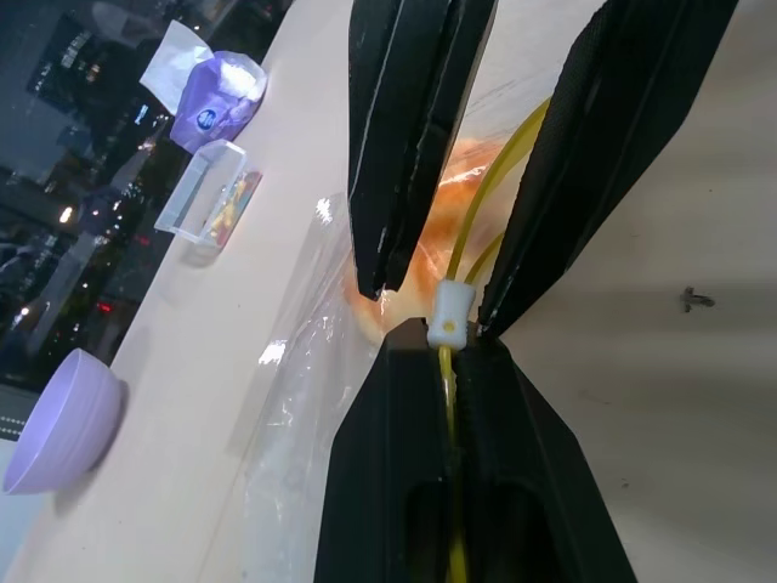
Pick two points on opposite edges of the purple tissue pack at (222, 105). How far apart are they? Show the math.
Real span ≈ 9.0 cm
Opposite edges: (183, 90), (251, 117)
Span in pixels = √((251 - 183)² + (117 - 90)²) = 73 px
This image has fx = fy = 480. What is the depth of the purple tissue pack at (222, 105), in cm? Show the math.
Distance from the camera = focal length · real span / span in pixels = 480 · 9.0 / 73 = 59.2 cm
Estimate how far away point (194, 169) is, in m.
0.500
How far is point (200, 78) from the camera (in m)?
0.573
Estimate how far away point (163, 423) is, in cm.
37.9
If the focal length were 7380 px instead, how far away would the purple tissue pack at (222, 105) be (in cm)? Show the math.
Distance from the camera = focal length · real span / span in pixels = 7380 · 9.0 / 73 = 909.9 cm
